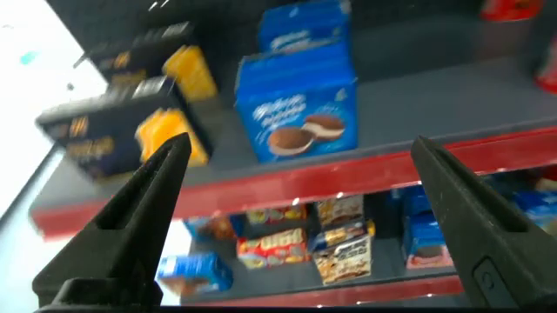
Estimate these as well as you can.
- range to the blue cookie box located at (x=299, y=109) (centimeters): 27.0
- point (x=541, y=67) camera distance (centimeters): 30.6
- range to point (x=392, y=56) (centimeters): 39.9
- Distance (point (x=385, y=106), the blue cookie box located at (x=299, y=109)) (centimeters): 12.9
